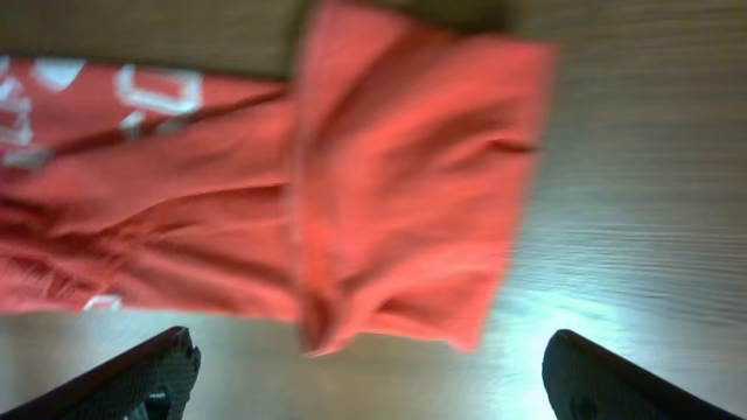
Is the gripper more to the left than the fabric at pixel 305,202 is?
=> Nope
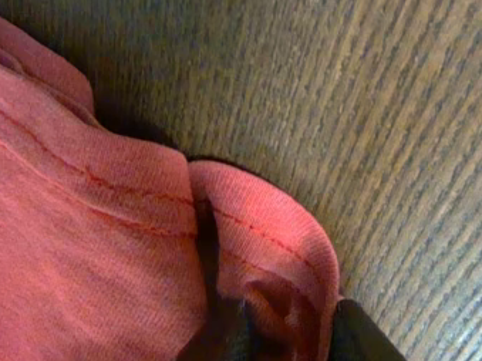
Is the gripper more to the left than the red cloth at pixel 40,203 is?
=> Nope
